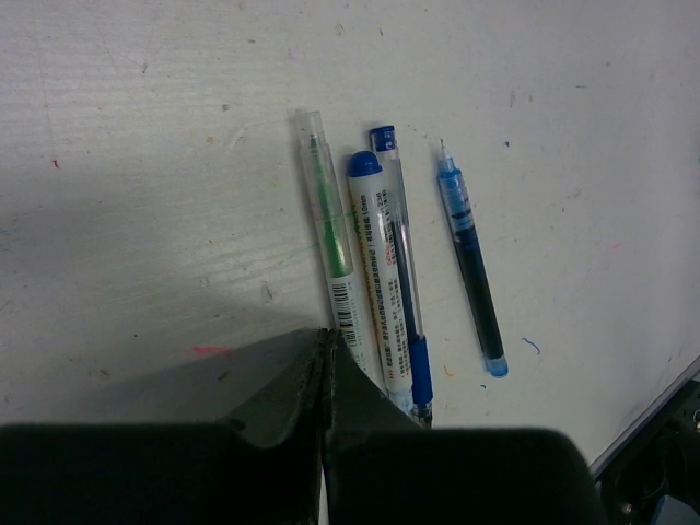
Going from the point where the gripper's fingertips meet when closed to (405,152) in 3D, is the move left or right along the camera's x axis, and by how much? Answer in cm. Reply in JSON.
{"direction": "right", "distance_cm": 2.6}

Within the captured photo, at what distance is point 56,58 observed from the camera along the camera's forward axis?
0.310ft

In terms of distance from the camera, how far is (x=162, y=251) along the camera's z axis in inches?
4.52

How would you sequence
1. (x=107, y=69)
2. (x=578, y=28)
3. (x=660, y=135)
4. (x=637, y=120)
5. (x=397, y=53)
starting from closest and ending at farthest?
(x=107, y=69), (x=397, y=53), (x=578, y=28), (x=637, y=120), (x=660, y=135)

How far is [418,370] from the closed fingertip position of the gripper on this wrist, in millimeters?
45

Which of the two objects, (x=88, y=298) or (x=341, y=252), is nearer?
(x=88, y=298)

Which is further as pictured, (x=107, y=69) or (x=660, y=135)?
(x=660, y=135)

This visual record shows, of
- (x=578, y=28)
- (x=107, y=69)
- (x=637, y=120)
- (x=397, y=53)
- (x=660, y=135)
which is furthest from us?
(x=660, y=135)

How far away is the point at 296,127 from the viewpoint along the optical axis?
132mm

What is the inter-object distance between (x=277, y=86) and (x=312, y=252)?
52 mm

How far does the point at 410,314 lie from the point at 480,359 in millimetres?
68

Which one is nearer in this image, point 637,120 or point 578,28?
point 578,28

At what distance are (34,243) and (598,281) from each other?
29.7 cm

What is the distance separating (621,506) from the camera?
0.343 meters

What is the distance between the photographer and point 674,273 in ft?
1.208

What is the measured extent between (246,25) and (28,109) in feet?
0.192

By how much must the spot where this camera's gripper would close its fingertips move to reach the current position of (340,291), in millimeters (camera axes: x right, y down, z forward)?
(3, -16, -3)

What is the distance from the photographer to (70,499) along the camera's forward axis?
1.16 inches

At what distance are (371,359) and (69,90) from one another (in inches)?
5.00

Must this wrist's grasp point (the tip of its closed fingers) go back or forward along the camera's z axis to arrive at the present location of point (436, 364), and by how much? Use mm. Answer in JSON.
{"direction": "forward", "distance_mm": 45}

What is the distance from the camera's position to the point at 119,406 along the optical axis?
115 millimetres

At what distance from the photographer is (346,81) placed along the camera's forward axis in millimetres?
140

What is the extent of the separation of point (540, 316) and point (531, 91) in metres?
0.121

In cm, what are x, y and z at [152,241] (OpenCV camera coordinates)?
(-5.4, -0.7, 11.3)

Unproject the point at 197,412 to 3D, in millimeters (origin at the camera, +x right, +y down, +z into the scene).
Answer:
(-48, 45, 128)

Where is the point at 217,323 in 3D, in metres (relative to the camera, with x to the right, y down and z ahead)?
(-0.042, 0.017, 0.127)

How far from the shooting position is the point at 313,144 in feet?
0.443
